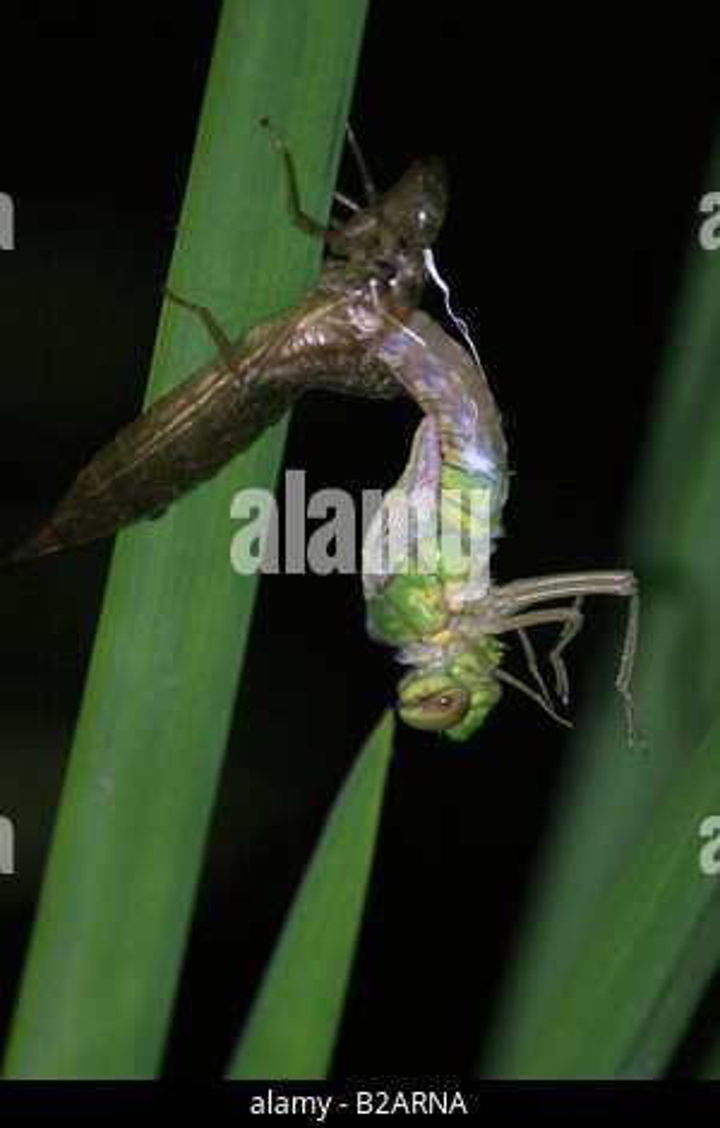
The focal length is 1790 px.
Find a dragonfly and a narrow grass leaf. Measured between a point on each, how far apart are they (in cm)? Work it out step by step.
Dragonfly: at (438, 471), depth ≈ 14.5 cm
Narrow grass leaf: at (320, 934), depth ≈ 12.2 cm
Offset across the image ≈ 3.4 cm
Depth offset = 14.5 - 12.2 = 2.3 cm
Distance = sqrt(offset across the image^2 + depth offset^2) = sqrt(3.4^2 + 2.3^2) = 4.1 cm
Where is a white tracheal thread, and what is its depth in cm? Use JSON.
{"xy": [450, 308], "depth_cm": 14.1}
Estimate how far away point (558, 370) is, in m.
0.196
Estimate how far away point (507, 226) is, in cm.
18.8
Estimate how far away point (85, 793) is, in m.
0.123
